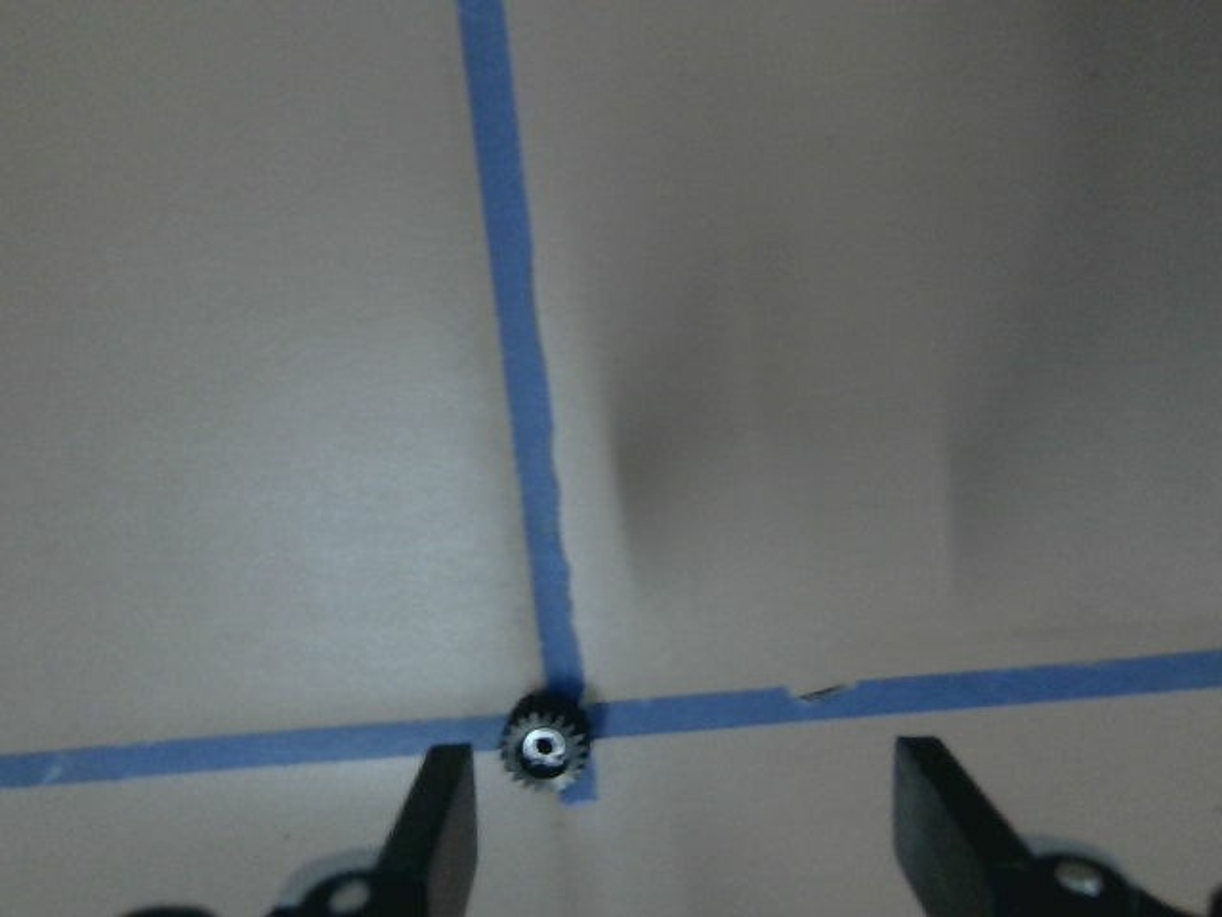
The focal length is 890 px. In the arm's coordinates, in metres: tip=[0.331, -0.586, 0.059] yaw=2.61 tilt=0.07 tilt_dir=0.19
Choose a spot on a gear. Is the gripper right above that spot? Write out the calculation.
Gear: pixel (545, 740)
Where the gripper would land: (676, 654)
Offset right in the image ~ -0.033 m
Offset up in the image ~ -0.021 m
Image right, in the arm's axes = (cos(yaw), sin(yaw)) = (cos(2.61), sin(2.61)) = (-0.862, 0.507)
Image up, in the arm's axes = (-sin(yaw), cos(yaw)) = (-0.507, -0.862)
Move = offset right * image right + offset up * image up = -0.033 * (-0.862, 0.507) + (-0.021) * (-0.507, -0.862) = (0.039, 0.001) m
New position = tip + move = (0.331, -0.586) + (0.039, 0.001) = (0.370, -0.585) m
Length of the move = sqrt(0.039**2 + 0.001**2) = 0.039 m
Lined up (within 0.02 m)? 0.039 >= 0.02, so no
